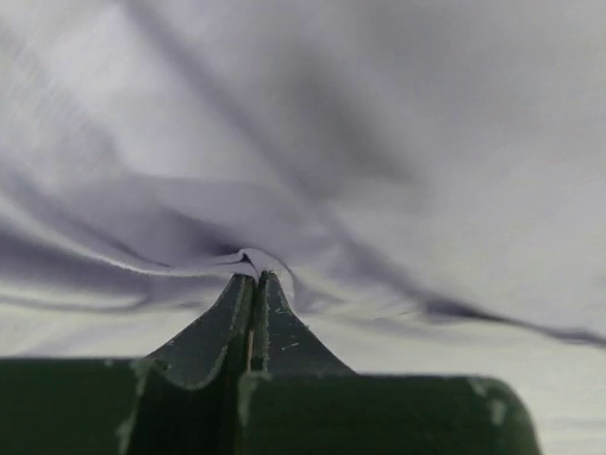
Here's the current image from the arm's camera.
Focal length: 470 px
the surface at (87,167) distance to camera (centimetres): 14
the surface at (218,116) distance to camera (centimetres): 14
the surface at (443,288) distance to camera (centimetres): 22
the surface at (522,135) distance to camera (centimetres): 17
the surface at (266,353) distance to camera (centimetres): 8
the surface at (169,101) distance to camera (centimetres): 14
